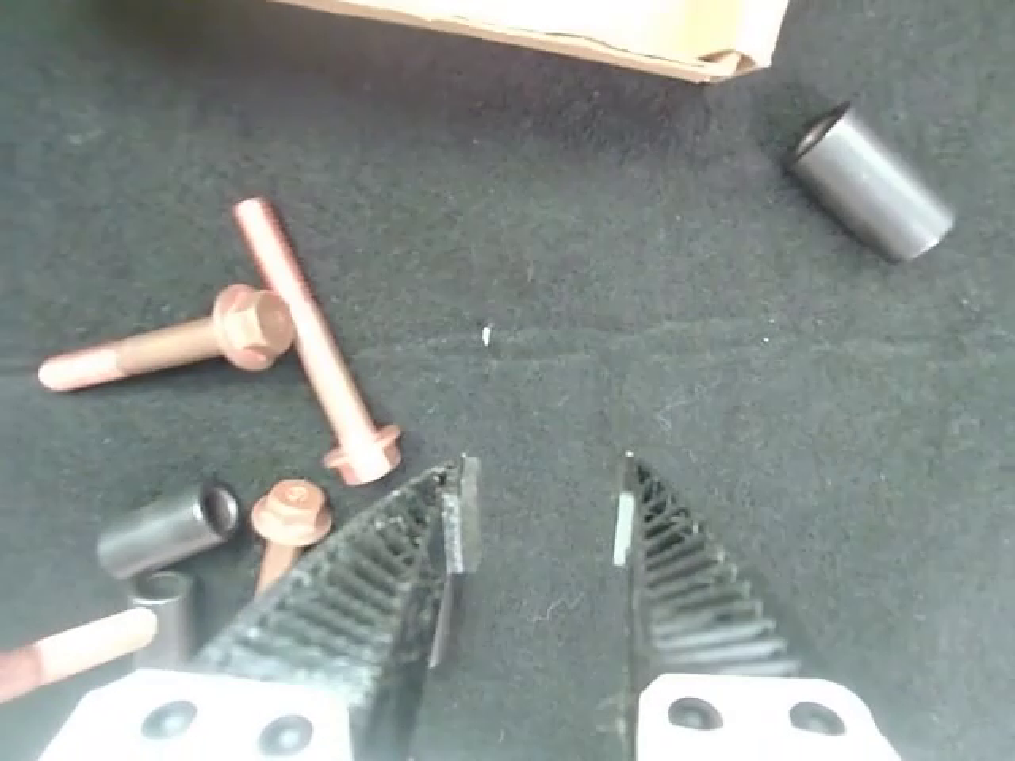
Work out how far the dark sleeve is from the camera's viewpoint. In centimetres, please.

16.2 cm

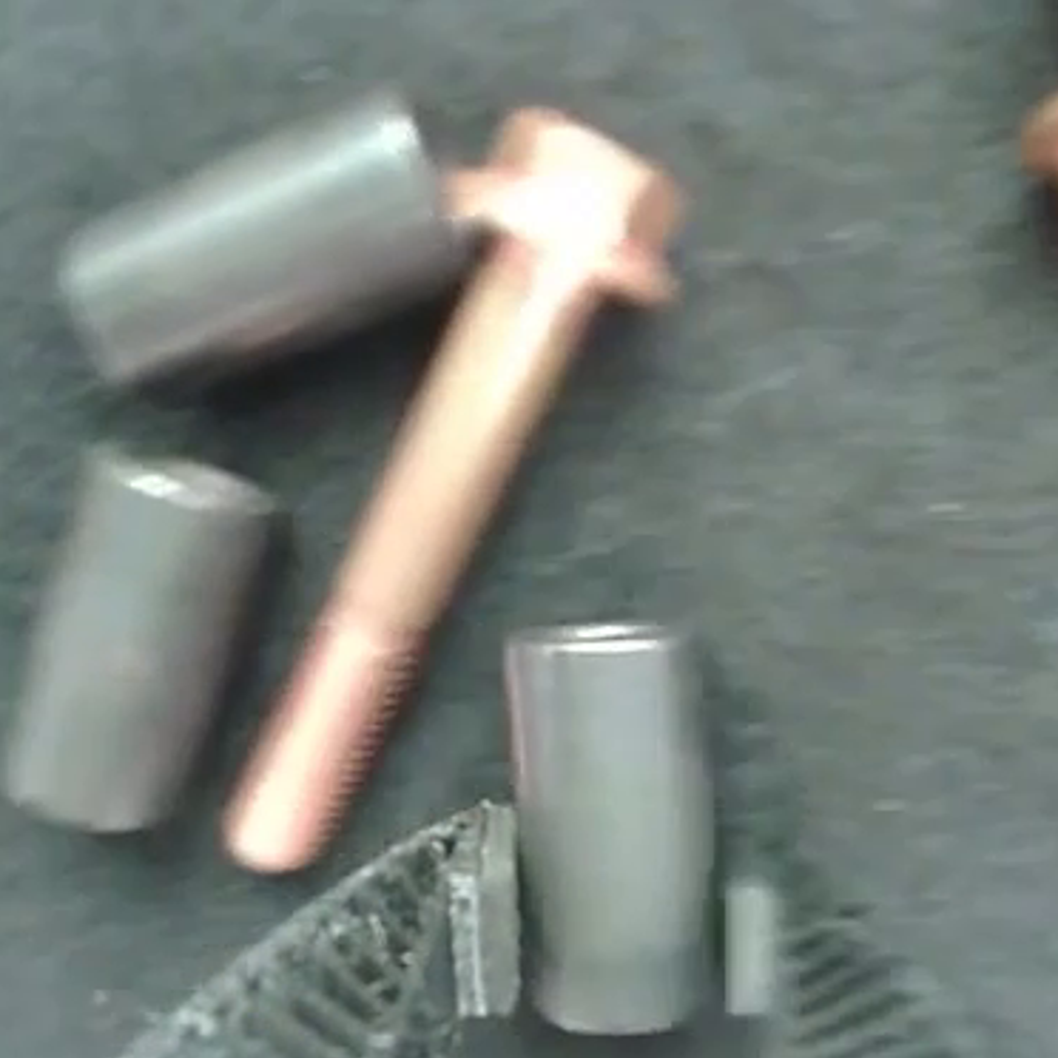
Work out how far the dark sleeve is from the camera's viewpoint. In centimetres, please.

11.5 cm

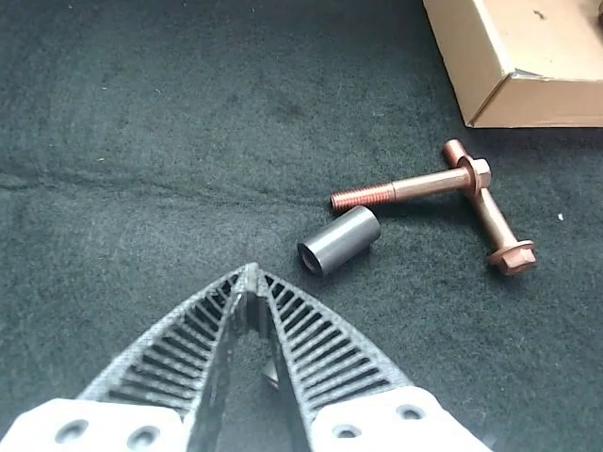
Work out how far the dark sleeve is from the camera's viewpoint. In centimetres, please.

17.6 cm

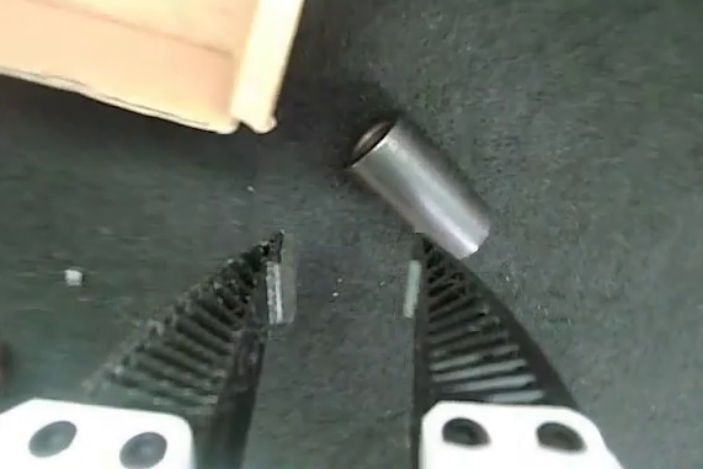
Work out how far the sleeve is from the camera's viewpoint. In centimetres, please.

13.2 cm

